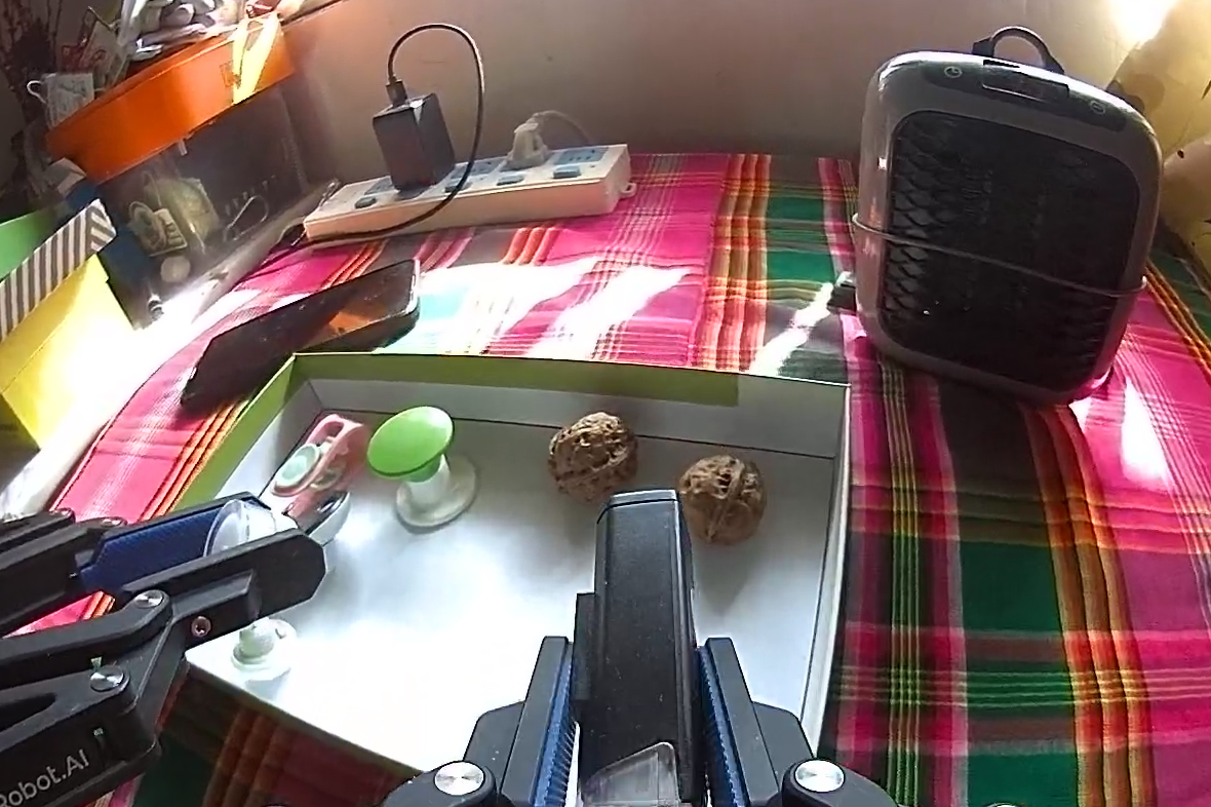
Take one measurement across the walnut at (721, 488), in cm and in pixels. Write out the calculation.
True size ~ 2.8 cm
Endpoints: (714, 455), (733, 543)
Size in the image = sqrt((733 - 714)**2 + (543 - 455)**2) = 90 px
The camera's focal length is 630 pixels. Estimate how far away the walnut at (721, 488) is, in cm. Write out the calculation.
Depth = focal length * true size / size in the image = 630 * 2.8 / 90 = 19.6 cm
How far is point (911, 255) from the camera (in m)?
0.206
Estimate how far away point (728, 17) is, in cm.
38.7
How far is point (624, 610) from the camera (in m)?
0.111
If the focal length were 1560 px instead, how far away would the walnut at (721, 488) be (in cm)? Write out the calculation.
Depth = focal length * true size / size in the image = 1560 * 2.8 / 90 = 48.5 cm
